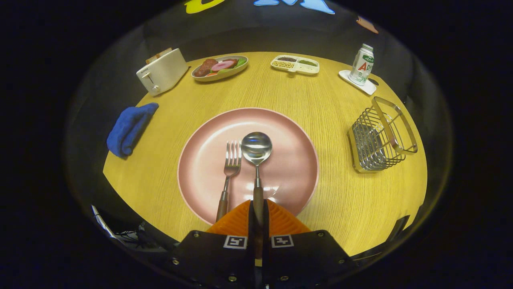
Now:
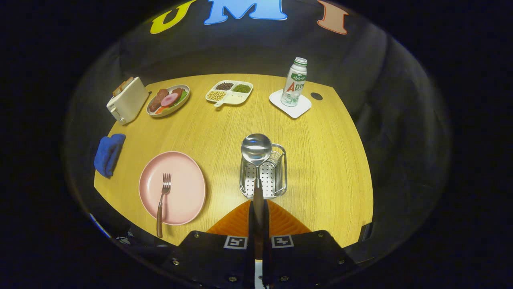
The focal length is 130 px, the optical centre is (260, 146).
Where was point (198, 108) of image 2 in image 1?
[265, 73]
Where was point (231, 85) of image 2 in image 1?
[294, 59]
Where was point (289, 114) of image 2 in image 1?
[364, 91]
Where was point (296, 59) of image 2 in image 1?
[364, 44]
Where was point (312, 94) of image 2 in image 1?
[368, 79]
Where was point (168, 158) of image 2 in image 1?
[237, 119]
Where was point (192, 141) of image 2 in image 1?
[271, 103]
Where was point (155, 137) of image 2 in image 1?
[205, 100]
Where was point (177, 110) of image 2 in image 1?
[236, 75]
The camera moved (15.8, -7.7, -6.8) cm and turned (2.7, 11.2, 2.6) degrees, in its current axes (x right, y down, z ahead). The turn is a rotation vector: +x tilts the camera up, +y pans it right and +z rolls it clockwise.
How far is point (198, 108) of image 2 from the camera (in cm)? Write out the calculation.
Same point in image 1: (265, 73)
Lens distortion: too large to triangulate
Depth by eye ≈ 40.5 cm
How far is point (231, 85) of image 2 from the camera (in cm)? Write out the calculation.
Same point in image 1: (294, 59)
Lens distortion: too large to triangulate
Depth by eye ≈ 47.5 cm
